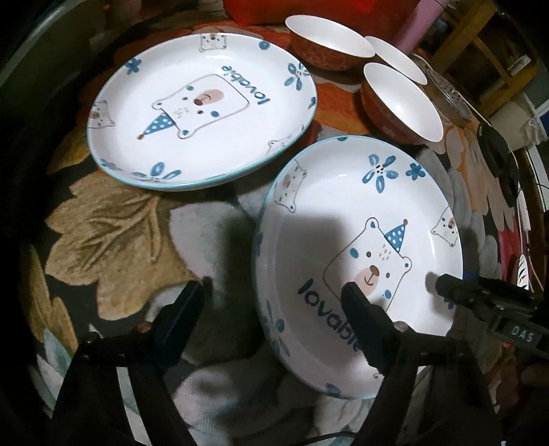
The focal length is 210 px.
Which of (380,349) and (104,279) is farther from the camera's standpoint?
(104,279)

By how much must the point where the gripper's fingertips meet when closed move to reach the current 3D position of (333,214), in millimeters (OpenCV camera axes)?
(43, -45, 16)

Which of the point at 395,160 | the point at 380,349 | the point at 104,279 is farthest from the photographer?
the point at 395,160

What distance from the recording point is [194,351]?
117 mm

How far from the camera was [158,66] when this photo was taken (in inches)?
5.43

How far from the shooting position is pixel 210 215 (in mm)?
140

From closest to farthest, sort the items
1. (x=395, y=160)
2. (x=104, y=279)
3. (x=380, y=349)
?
(x=380, y=349) < (x=104, y=279) < (x=395, y=160)

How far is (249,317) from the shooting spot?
0.129 metres

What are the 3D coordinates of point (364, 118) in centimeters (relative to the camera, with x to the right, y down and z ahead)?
(9.9, -11.9, 19.2)

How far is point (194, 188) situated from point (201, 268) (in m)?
0.052

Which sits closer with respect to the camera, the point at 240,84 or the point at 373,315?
the point at 373,315

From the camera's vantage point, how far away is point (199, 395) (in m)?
0.109

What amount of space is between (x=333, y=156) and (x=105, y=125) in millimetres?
181

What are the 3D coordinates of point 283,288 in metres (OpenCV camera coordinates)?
(0.006, 0.036, 0.126)

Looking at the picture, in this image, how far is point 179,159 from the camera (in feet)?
0.446

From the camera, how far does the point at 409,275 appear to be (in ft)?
0.491

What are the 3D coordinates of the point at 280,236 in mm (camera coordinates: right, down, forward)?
(4, 4, 131)

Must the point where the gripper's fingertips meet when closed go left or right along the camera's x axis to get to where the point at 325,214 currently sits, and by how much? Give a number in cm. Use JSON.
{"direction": "right", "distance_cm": 3.7}

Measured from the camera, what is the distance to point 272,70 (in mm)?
160

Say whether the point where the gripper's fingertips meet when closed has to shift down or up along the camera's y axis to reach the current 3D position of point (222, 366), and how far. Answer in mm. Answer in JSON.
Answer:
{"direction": "down", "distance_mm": 57}

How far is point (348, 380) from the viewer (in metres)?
0.107

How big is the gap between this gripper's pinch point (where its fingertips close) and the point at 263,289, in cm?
2.6

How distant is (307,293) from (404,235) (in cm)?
10.1

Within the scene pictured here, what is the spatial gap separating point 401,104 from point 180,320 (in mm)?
285

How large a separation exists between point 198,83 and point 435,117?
9.98 inches

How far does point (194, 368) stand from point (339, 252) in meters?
0.130

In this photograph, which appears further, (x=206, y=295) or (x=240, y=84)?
(x=240, y=84)
